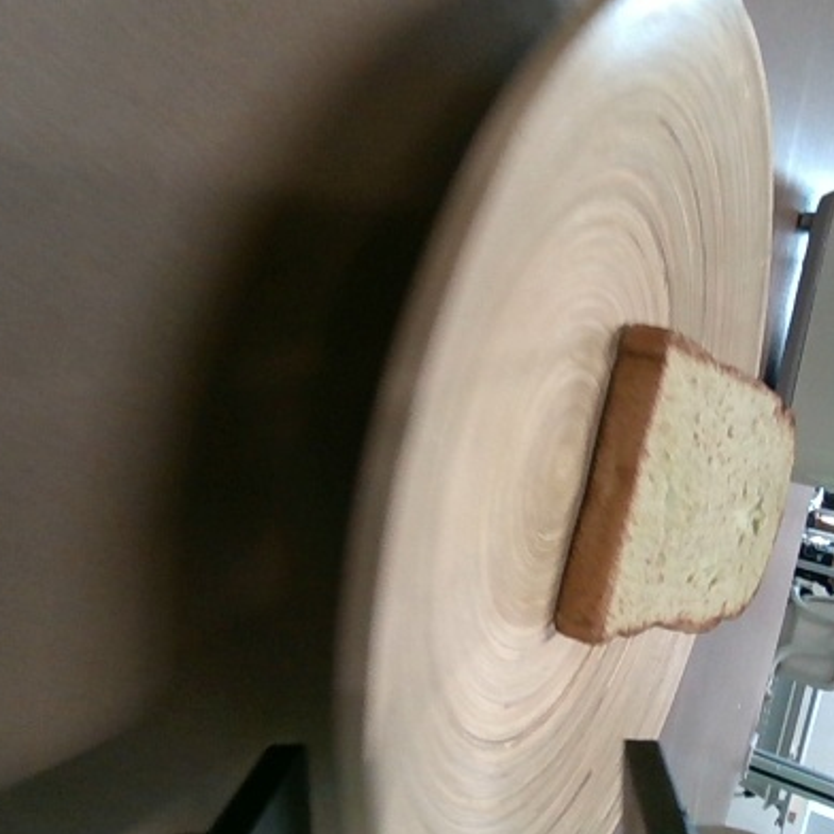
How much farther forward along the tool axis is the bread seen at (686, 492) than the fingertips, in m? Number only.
0.147
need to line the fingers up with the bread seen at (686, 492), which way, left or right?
right
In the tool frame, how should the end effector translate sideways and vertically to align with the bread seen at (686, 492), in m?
right 0.072, up 0.041
